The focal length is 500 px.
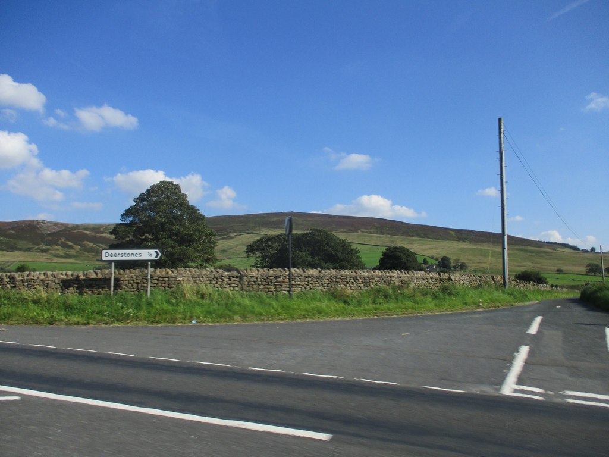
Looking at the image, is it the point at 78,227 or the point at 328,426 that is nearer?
the point at 328,426

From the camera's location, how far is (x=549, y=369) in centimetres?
712

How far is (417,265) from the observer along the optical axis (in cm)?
4669

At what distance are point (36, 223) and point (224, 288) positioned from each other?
57921 mm

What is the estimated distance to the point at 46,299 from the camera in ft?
49.3

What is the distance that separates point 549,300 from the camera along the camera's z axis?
28750 mm

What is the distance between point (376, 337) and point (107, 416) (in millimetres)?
6397

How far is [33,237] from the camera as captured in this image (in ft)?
199

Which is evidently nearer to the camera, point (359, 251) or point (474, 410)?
point (474, 410)

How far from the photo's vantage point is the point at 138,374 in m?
6.53

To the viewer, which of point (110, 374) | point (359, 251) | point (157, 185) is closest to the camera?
point (110, 374)

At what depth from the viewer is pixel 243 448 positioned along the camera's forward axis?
3.92 metres

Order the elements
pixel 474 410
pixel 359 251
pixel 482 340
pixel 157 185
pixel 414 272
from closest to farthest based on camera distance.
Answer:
pixel 474 410 → pixel 482 340 → pixel 414 272 → pixel 157 185 → pixel 359 251

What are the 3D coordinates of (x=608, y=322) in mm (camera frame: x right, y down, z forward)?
(8300, 2572, 13648)

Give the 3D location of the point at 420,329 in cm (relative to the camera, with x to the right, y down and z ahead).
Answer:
(264, 230, 1142)

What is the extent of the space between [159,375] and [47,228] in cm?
6757

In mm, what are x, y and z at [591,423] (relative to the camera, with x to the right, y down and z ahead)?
(2682, 1821, 4676)

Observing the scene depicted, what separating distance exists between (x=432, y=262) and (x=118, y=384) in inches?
2116

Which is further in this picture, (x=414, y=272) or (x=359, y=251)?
(x=359, y=251)

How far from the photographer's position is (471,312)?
650 inches

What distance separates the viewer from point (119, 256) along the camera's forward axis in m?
15.5

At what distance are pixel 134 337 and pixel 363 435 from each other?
22.9 ft

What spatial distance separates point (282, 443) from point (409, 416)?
1408mm
